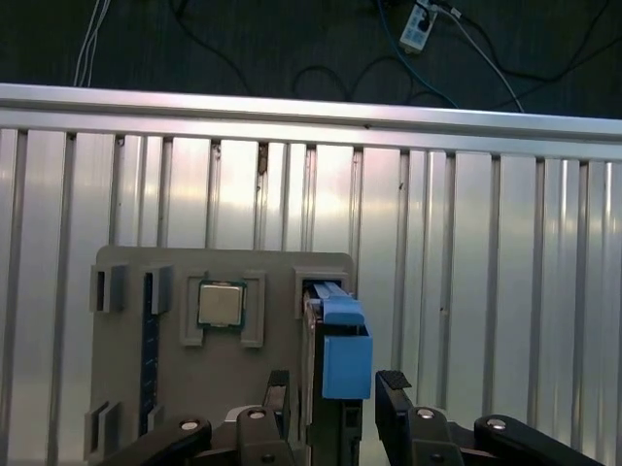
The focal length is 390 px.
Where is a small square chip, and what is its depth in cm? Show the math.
Location: (221, 303)
Opposite edges: (198, 303), (243, 305)
Apparent size = √((243 − 198)² + (305 − 303)²) = 45 px
True size ≈ 3.5 cm
Distance from the camera = focal length × true size ÷ apparent size = 390 × 3.5 ÷ 45 = 30.3 cm
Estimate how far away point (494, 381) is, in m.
0.324
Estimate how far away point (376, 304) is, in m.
0.322
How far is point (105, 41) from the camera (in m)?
1.164
